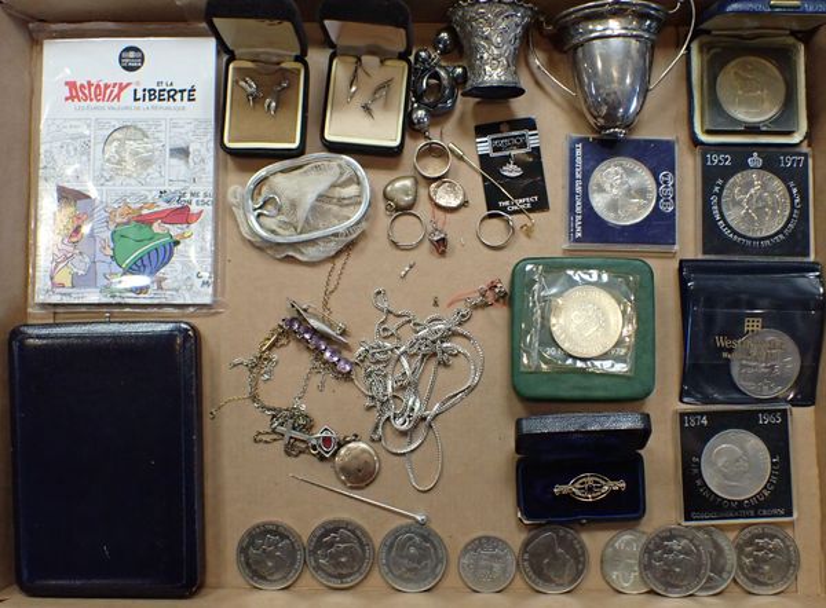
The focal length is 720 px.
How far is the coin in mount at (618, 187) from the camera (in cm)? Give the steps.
Edges: (587, 191), (656, 191)
Actual size ≈ 4.1 cm
Size in pixels = 656 - 587 = 69 px
Depth = focal length × actual size / size in pixels = 720 × 4.1 / 69 = 42.8 cm
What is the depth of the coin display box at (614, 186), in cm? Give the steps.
Edges: (626, 137), (625, 250)
Actual size ≈ 6.7 cm
Size in pixels = √((626 - 625)² + (250 - 137)²) = 113 px
Depth = focal length × actual size / size in pixels = 720 × 6.7 / 113 = 42.7 cm
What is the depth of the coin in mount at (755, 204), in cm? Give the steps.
Edges: (720, 204), (791, 204)
Actual size ≈ 4.2 cm
Size in pixels = 791 - 720 = 71 px
Depth = focal length × actual size / size in pixels = 720 × 4.2 / 71 = 42.6 cm
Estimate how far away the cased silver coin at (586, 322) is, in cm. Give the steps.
Edges: (586, 285), (586, 359)
Actual size ≈ 4.2 cm
Size in pixels = 359 - 285 = 74 px
Depth = focal length × actual size / size in pixels = 720 × 4.2 / 74 = 40.9 cm
